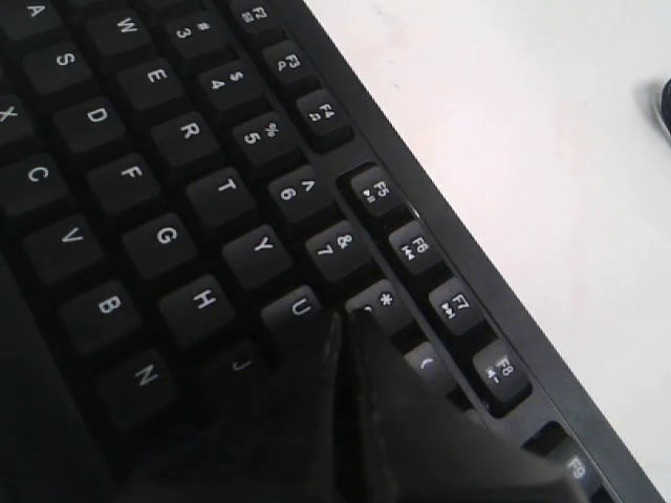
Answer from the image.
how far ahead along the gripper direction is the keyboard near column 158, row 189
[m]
Roughly 0.028m.
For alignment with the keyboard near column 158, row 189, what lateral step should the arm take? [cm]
Left by 4.6cm.
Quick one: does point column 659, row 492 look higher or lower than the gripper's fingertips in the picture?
Lower.
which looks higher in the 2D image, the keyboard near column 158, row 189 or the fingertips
The keyboard near column 158, row 189.
